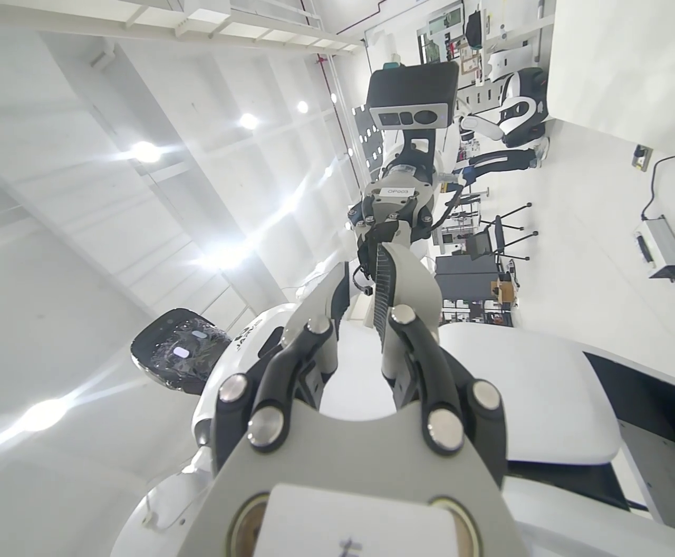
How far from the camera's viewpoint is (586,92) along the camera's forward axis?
13.84 inches

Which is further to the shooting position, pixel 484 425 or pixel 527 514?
pixel 527 514

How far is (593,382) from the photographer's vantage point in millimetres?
255

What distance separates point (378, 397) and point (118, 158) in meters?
5.19

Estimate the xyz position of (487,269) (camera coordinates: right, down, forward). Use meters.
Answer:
(2.307, 0.153, 4.176)

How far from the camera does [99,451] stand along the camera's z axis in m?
3.19

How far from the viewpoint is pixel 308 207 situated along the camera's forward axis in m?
6.50

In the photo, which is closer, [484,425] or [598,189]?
[484,425]

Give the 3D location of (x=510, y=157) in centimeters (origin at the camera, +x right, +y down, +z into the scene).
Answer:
(162.9, -109.9, 249.6)

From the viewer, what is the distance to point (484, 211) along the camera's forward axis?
4537 millimetres

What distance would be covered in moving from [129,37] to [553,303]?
6858 millimetres

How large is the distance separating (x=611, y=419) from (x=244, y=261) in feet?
18.69

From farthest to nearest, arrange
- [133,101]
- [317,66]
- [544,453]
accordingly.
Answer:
[317,66] → [133,101] → [544,453]

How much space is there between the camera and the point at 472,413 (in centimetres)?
6.5

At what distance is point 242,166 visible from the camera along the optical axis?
5.05m

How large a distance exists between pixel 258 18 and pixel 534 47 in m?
5.05

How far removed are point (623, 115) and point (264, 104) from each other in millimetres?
6672

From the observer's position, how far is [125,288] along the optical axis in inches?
142.83

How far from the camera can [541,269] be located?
2.76 m

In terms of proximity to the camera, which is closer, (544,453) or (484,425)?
(484,425)

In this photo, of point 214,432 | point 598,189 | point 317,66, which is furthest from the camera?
point 317,66

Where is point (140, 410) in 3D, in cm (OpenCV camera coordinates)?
(-327.9, 224.9, 353.9)

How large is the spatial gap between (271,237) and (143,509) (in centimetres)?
569.4
